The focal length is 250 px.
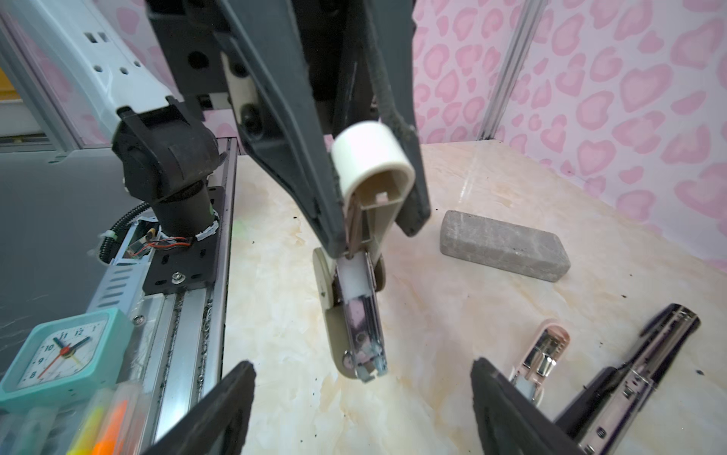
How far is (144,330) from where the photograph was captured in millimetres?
252

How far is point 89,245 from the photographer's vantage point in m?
0.331

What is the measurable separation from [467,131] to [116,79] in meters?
0.811

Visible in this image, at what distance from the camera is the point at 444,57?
25.65 inches

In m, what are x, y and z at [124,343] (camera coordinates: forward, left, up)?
(0.232, 0.216, -0.099)

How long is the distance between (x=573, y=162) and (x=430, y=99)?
37.8cm

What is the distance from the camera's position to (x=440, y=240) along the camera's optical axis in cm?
37.7

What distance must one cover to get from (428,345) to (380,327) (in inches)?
7.16

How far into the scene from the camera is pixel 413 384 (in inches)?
9.39

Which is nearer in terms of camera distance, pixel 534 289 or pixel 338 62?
pixel 338 62

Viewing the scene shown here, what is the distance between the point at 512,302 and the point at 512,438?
11.49 inches

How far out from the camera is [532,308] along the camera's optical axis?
0.314 metres

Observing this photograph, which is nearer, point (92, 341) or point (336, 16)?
point (336, 16)

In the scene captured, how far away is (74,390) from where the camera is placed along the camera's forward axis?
192 millimetres

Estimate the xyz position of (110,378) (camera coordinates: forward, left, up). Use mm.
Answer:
(208, 205, -115)

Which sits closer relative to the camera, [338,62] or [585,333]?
[338,62]

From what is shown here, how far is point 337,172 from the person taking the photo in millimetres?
69

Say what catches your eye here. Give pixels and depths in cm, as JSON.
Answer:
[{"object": "teal clock", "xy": [58, 354], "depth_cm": 20.6}, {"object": "metal rail", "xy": [184, 323], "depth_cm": 26.6}, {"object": "small cream-white stapler", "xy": [360, 311], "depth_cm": 11.0}]
